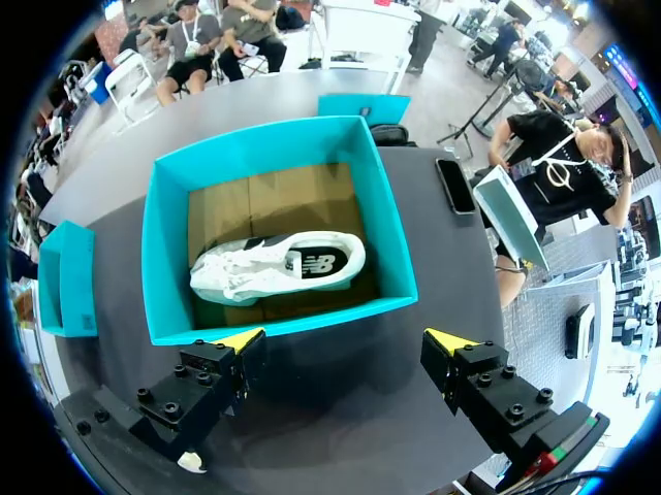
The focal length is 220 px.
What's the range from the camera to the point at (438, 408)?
14.2 in from the camera.
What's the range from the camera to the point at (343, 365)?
14.1 in from the camera.
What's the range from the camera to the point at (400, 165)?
18.2 in from the camera.
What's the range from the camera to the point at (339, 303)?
14.7 in from the camera.
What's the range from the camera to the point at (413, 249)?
16.7 in from the camera.
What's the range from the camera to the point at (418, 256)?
16.6 in from the camera.
